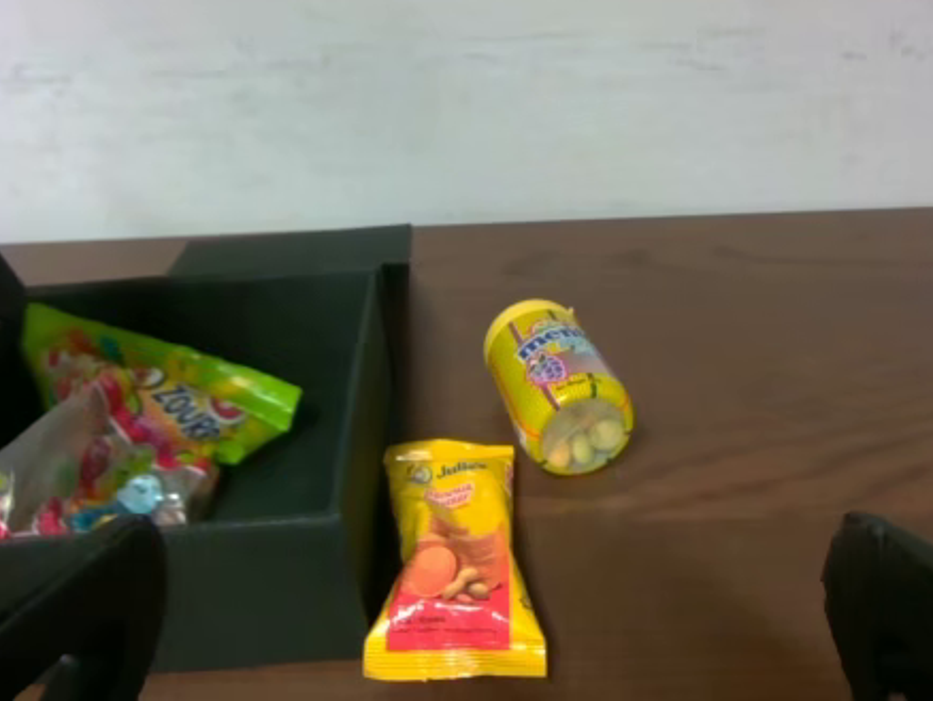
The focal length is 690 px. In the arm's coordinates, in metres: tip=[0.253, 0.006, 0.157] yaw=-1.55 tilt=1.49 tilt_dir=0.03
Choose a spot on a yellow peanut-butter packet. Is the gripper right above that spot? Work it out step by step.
Yellow peanut-butter packet: at (456, 629)
Where the gripper would land: below the image
Offset right in the image ≈ -0.022 m
Offset up in the image ≈ 0.096 m
Image right, in the arm's axes = (cos(yaw), sin(yaw)) = (cos(-1.55), sin(-1.55)) = (0.021, -1.000)
Image up, in the arm's axes = (-sin(yaw), cos(yaw)) = (1.000, 0.021)
Move = offset right × image right + offset up × image up = -0.022 × (0.021, -1.000) + 0.096 × (1.000, 0.021) = (0.096, 0.024) m
Target = tip + move = (0.253, 0.006) + (0.096, 0.024) = (0.349, 0.030) m
Length of the move = √(0.096² + 0.024²) = 0.099 m
Lined up (within 0.02 m)? 0.099 ≥ 0.02, so no
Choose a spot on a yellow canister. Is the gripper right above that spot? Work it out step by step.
Yellow canister: at (565, 395)
Where the gripper would land: below the image
Offset right in the image ≈ 0.026 m
Offset up in the image ≈ 0.190 m
Image right, in the arm's axes = (cos(yaw), sin(yaw)) = (cos(-1.55), sin(-1.55)) = (0.021, -1.000)
Image up, in the arm's axes = (-sin(yaw), cos(yaw)) = (1.000, 0.021)
Move = offset right × image right + offset up × image up = 0.026 × (0.021, -1.000) + 0.190 × (1.000, 0.021) = (0.191, -0.022) m
Target = tip + move = (0.253, 0.006) + (0.191, -0.022) = (0.444, -0.016) m
Length of the move = √(0.191² + (-0.022)²) = 0.192 m
Lined up (within 0.02 m)? 0.192 ≥ 0.02, so no
